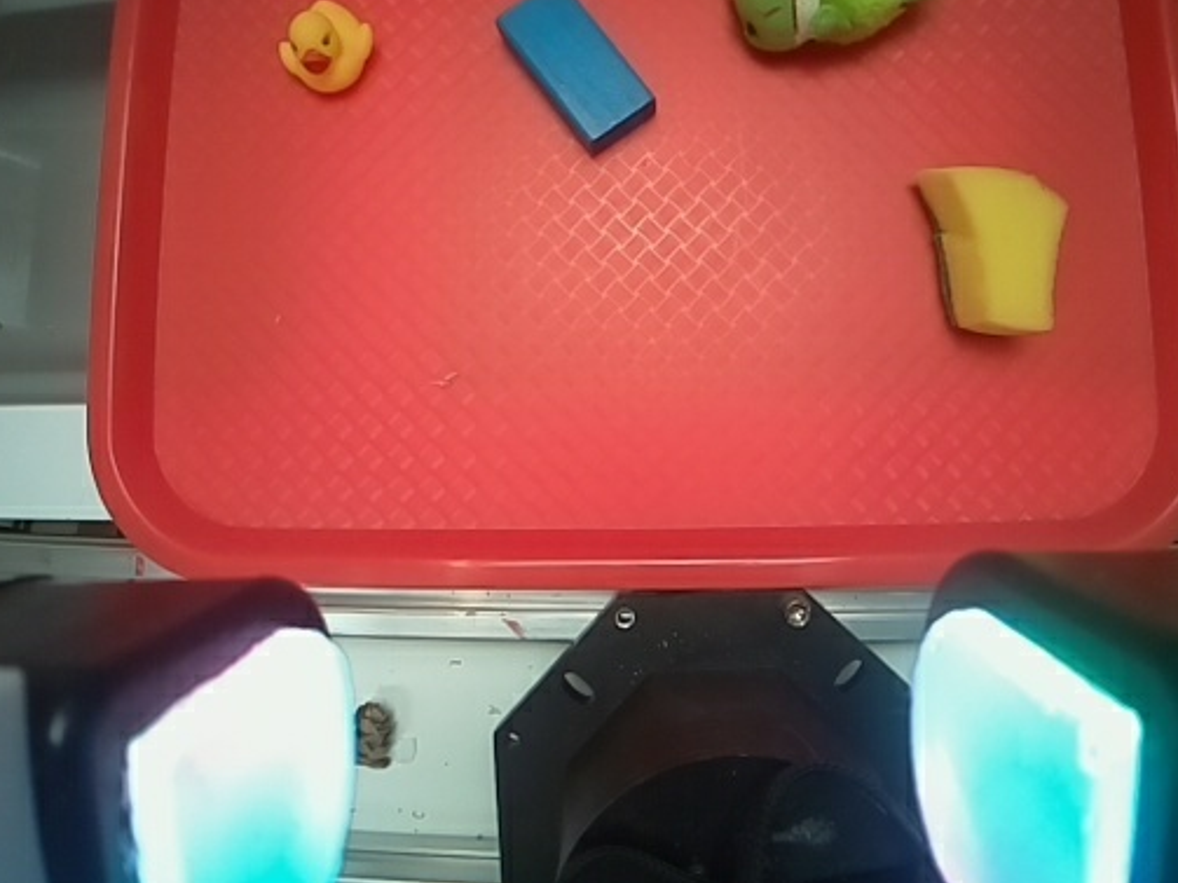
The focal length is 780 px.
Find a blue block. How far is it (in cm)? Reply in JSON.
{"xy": [577, 64], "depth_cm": 28.5}
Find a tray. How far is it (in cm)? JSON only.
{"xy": [668, 539], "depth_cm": 27.5}
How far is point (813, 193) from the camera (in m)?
0.289
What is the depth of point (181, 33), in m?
0.305
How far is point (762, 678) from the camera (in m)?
0.246
